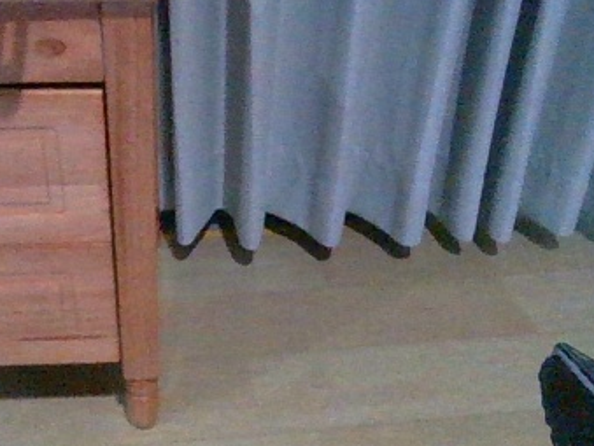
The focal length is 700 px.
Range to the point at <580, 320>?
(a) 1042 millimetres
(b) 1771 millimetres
a
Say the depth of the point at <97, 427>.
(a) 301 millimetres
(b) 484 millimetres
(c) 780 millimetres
c
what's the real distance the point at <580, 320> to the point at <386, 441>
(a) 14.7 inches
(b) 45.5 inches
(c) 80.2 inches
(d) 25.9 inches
a
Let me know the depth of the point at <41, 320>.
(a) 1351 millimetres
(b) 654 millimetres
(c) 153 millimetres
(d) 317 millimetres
b
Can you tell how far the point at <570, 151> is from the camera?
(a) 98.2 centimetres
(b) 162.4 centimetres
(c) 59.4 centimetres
a
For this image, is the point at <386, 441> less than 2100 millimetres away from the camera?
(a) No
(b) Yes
b
